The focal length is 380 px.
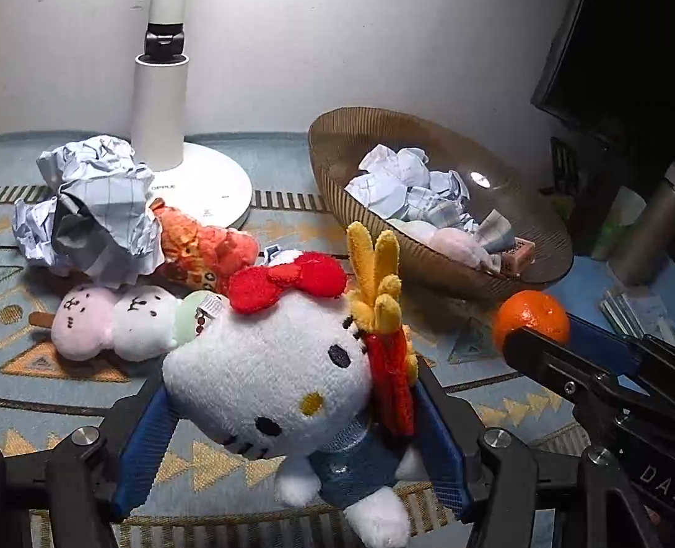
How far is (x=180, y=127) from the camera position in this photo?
29.2 cm

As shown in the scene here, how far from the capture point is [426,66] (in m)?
0.378

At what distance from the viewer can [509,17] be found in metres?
0.345

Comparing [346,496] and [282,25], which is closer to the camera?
[346,496]

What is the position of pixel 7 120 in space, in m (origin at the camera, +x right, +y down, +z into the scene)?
(-0.355, -0.169, 0.273)

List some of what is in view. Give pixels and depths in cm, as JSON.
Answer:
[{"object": "pink-white-green plush", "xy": [121, 318], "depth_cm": 18.0}, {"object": "orange plush", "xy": [206, 245], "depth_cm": 22.1}, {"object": "white cat plush", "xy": [275, 394], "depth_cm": 8.6}]

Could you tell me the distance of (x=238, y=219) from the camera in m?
0.289

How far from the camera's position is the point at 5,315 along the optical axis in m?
0.178

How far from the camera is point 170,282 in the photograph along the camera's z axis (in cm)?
24.6

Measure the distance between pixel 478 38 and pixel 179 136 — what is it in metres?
0.351

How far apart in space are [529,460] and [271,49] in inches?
15.05

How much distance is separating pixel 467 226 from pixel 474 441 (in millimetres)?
262

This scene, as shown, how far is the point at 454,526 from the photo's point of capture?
17.9cm

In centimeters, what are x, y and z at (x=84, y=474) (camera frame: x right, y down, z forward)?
(-4.9, 4.1, 5.6)

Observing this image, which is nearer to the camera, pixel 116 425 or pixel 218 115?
pixel 116 425

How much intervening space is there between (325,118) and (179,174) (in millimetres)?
147

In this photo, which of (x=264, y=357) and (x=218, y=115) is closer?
(x=264, y=357)

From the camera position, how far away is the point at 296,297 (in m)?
0.097
